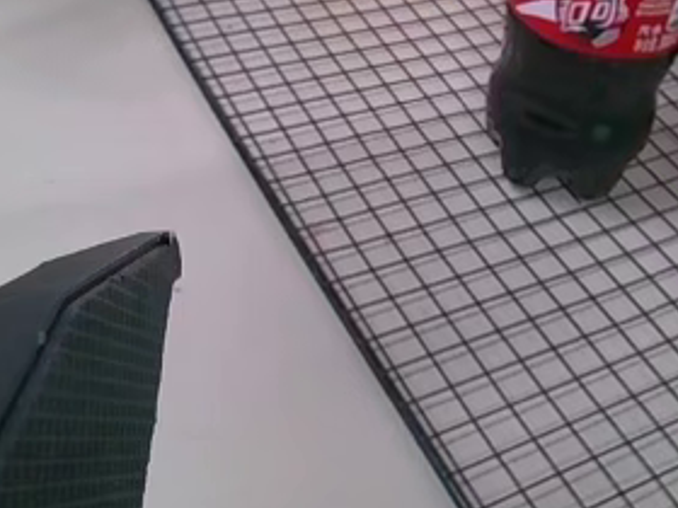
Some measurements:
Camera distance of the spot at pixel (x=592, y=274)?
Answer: 12.8 inches.
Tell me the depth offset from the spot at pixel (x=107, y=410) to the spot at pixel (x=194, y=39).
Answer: 12.2 inches.
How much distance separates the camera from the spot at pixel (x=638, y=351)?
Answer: 11.9 inches.
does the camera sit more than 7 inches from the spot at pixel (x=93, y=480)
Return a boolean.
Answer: False
